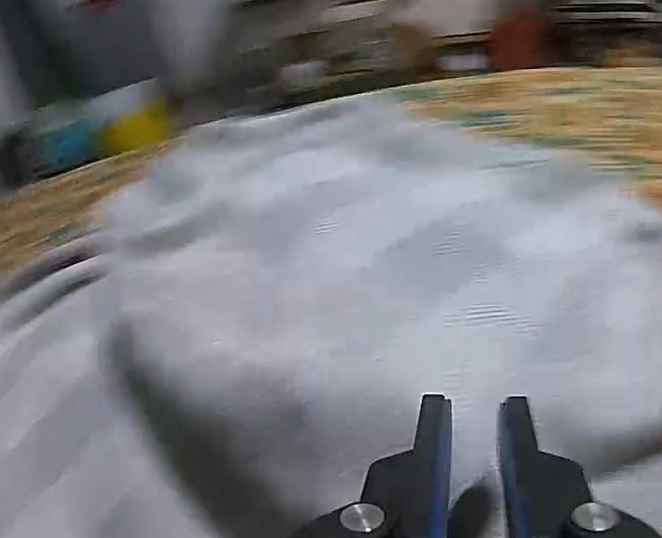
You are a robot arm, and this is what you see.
**Question:** Please report the distance between the lens and the spot at pixel (33, 6). Tell me briefly.
**Answer:** The camera is 7.9 ft from the spot at pixel (33, 6).

**Question:** Quick one: depth of the spot at pixel (100, 491)? Tell me briefly.
**Answer:** 0.8 ft or so.

**Question:** Is the spot at pixel (589, 53) less than 10 ft from the camera? Return a boolean.
**Answer:** true

**Question:** Distance from the spot at pixel (589, 53) to the spot at pixel (199, 98)? Tell me briefly.
**Answer:** ~6.6 ft

**Question:** depth from camera for the spot at pixel (536, 52)
Tell me briefly.
**Answer:** Roughly 6.7 ft.

**Question:** In terms of distance to the camera, which is greater: the spot at pixel (10, 388) or the spot at pixel (199, 98)? Tell me briefly.
**Answer:** It's the spot at pixel (199, 98).

